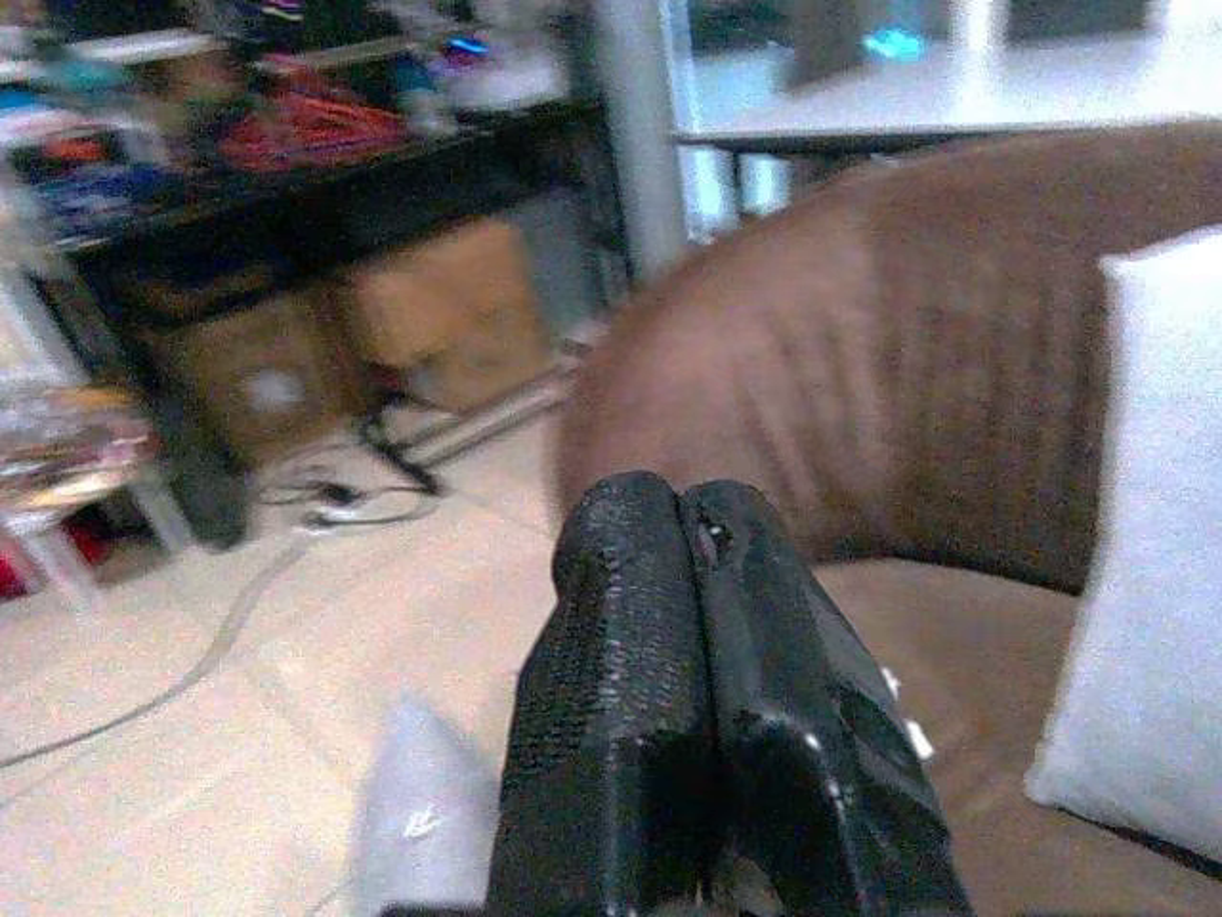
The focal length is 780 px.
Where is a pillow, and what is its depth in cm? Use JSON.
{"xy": [1131, 749], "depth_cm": 47.0}
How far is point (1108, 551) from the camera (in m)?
0.52
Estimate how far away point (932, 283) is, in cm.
70.8
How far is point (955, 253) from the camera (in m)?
0.70
